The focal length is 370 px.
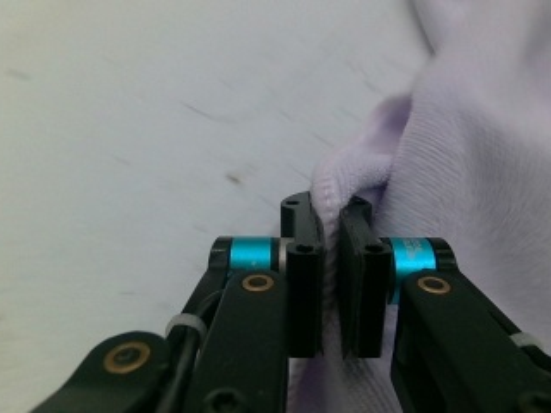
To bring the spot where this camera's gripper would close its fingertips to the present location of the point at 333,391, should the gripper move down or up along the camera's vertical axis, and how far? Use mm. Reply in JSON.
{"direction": "down", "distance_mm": 42}

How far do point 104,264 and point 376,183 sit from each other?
0.12m

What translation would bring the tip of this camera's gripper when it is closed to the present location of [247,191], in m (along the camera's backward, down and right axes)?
(-0.056, -0.013, -0.026)

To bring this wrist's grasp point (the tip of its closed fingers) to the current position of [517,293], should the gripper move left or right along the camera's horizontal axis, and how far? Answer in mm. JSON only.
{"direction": "right", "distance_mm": 67}

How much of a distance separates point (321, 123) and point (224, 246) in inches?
4.28

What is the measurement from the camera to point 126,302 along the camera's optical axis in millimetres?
151

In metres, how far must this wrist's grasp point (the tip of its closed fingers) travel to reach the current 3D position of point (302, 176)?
0.06

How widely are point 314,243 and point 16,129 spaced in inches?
7.70

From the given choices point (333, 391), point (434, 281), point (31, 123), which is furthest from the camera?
point (31, 123)

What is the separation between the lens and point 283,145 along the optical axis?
0.581 ft

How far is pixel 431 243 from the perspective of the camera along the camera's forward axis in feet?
0.28

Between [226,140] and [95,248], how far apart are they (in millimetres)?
77

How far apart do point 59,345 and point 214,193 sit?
0.09m

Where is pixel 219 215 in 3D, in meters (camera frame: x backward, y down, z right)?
(-0.164, 0.004, -0.024)

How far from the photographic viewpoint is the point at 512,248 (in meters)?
0.13

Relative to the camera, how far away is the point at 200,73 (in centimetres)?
20.6

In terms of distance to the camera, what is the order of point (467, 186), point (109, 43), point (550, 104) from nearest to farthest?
1. point (467, 186)
2. point (550, 104)
3. point (109, 43)

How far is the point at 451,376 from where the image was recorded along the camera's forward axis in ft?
0.17

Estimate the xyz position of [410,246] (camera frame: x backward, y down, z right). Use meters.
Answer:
(-0.086, 0.009, 0.031)

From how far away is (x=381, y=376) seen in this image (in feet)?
0.30

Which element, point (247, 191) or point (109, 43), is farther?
point (109, 43)

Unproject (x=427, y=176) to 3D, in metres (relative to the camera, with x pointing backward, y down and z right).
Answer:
(-0.137, -0.011, 0.057)

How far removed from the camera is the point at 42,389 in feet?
0.46

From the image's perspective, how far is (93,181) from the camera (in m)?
0.18

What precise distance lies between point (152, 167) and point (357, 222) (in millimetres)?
119

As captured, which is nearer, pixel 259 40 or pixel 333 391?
pixel 333 391

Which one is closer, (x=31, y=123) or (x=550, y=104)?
(x=550, y=104)
